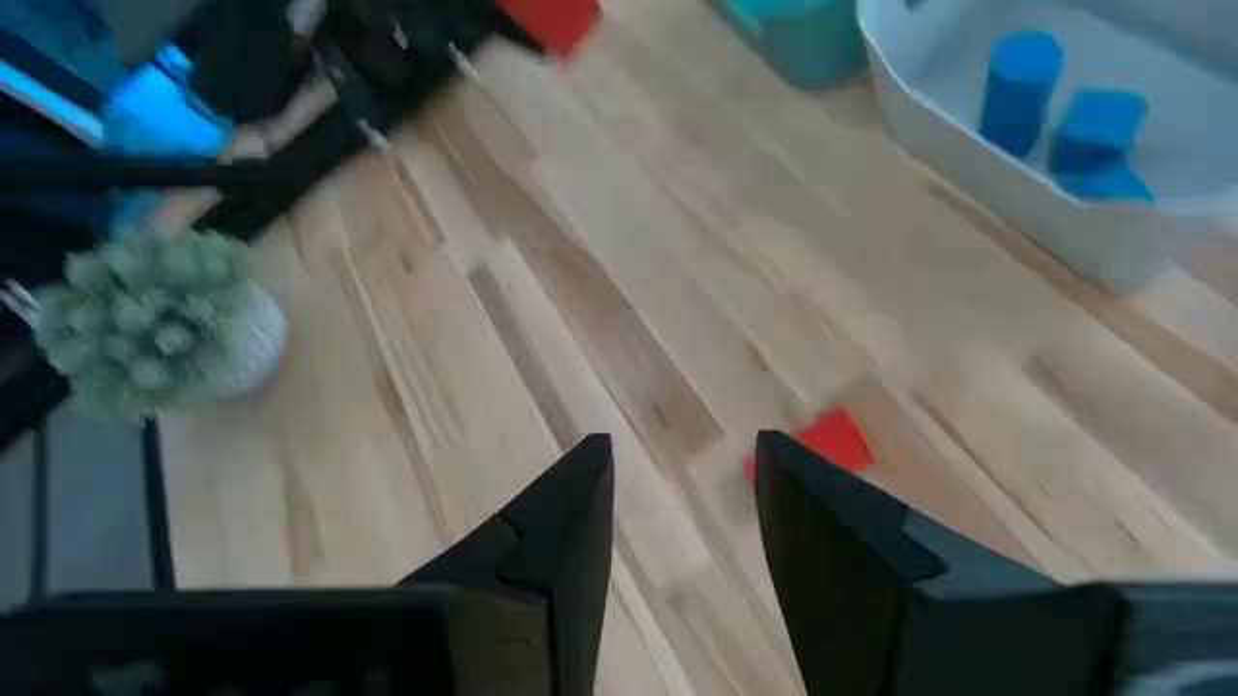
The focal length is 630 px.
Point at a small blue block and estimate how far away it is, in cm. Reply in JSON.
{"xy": [1026, 60], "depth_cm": 30.2}
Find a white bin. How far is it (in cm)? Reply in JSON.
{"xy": [1149, 47], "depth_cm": 34.9}
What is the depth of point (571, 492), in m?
0.080
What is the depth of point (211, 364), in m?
0.452
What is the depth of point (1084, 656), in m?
0.039
